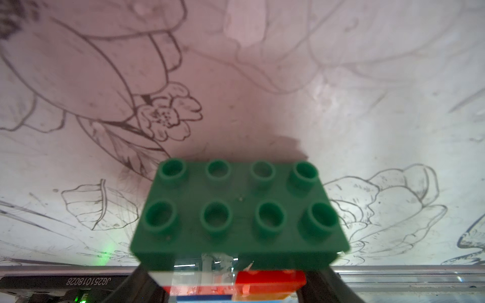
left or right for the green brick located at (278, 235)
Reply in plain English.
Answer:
Right, no doubt.
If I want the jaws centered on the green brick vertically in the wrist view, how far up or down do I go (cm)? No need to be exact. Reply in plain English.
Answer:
4 centimetres up in the wrist view.
